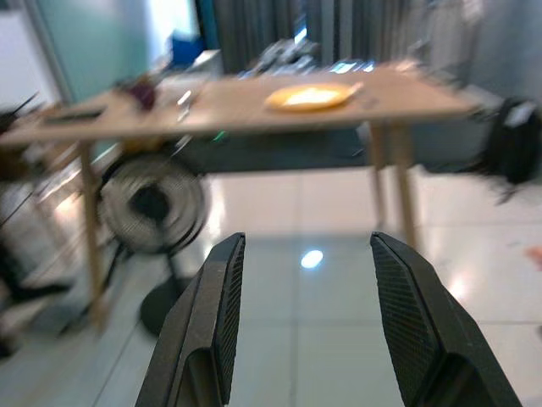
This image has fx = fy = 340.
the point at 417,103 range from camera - 84.6 centimeters
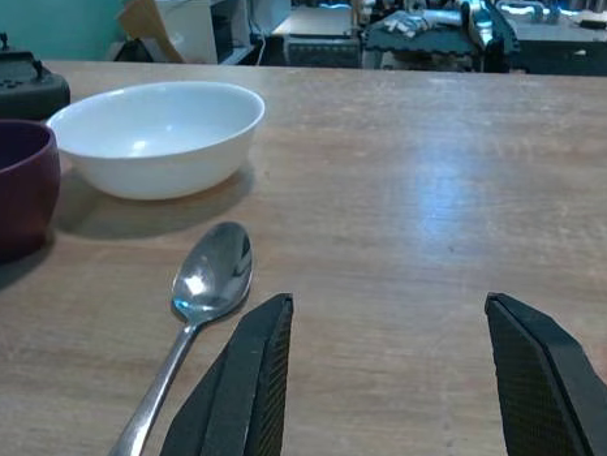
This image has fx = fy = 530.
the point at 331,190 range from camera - 35.6 centimeters
